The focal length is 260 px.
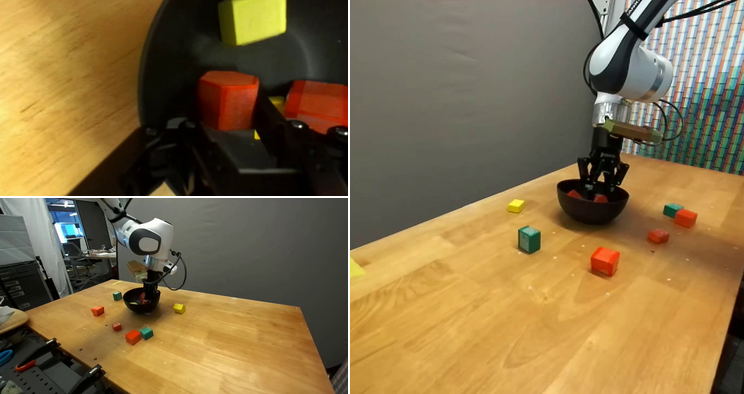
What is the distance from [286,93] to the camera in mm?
197

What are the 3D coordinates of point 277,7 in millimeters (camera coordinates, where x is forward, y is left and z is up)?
(148, -61, 53)

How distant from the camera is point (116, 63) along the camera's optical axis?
0.589 ft

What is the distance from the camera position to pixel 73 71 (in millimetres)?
175

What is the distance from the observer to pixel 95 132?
18.4 centimetres

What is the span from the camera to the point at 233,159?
0.194 metres

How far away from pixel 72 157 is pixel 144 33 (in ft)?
0.329

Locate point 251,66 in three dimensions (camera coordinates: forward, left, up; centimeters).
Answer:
(18.8, -5.8, 2.4)

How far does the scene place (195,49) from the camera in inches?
6.67

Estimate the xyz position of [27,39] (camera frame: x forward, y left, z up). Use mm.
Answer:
(167, 93, 37)

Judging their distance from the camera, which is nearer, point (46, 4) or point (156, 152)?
point (156, 152)

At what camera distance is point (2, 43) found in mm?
165

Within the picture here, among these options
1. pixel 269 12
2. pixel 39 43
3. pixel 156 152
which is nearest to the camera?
pixel 156 152

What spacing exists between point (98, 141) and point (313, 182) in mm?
144

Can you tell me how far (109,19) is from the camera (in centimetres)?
17.4

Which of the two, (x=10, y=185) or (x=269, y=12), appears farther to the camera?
(x=10, y=185)

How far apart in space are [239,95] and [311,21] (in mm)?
87

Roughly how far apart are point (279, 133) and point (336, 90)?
78mm

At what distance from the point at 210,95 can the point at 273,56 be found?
0.070 metres

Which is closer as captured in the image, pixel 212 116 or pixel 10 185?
pixel 212 116

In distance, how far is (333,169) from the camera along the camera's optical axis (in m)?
0.087

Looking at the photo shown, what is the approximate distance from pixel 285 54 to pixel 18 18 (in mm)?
184

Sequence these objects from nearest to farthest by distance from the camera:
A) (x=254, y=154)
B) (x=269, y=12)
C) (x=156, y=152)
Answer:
(x=156, y=152) < (x=269, y=12) < (x=254, y=154)
